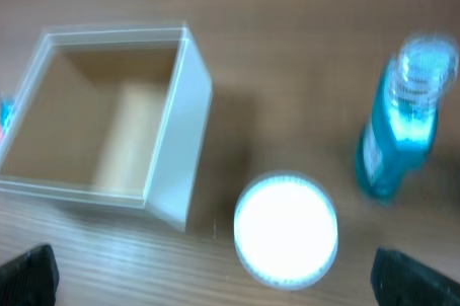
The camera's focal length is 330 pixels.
**How much does the wrist need to advance for the fingertips to be even with the bottle near (418, 77) (millimeters)? Roughly is fine.**
120 mm

**How much does the wrist need to advance for the fingertips to be even with the container near (98, 146) (millimeters)? Roughly is fine.**
318 mm

**How far above or below the gripper's pointing line is the bottle near (418, 77) in the wrist camera image (millimeters)? Roughly is fine.**
up 25 mm

**how far left or right do the fingers have to go to be in line with the container near (98, 146)
Give it in millimeters. Roughly is fine.**
left 166 mm

**What lateral correction lines the TCP up with the bottle near (418, 77) (millimeters)? Roughly is fine.**
right 115 mm

